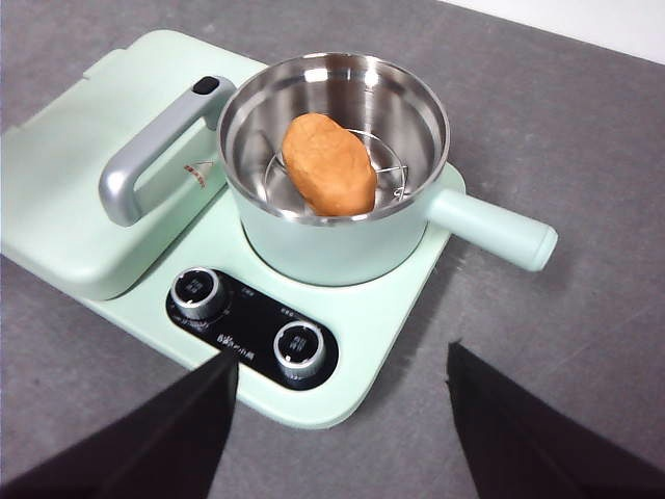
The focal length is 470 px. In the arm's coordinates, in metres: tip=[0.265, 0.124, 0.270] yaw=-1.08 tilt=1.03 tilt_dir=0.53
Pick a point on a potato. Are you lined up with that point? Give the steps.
Potato: pixel (327, 163)
Going straight down, the gripper lands: below the picture
Offset right in the picture ≈ -0.015 m
Offset up in the picture ≈ 0.179 m
Picture right, in the arm's axes = (cos(yaw), sin(yaw)) = (cos(-1.08), sin(-1.08)) = (0.471, -0.882)
Picture up, in the arm's axes = (-sin(yaw), cos(yaw)) = (0.882, 0.471)
Move = offset right · picture right + offset up · picture up = -0.015 · (0.471, -0.882) + 0.179 · (0.882, 0.471) = (0.151, 0.098) m
Goal = tip + move = (0.265, 0.124) + (0.151, 0.098) = (0.416, 0.222) m
Distance to move = √(0.151² + 0.098²) = 0.180 m
Lined up (within 0.02 m)? 0.180 ≥ 0.02, so no
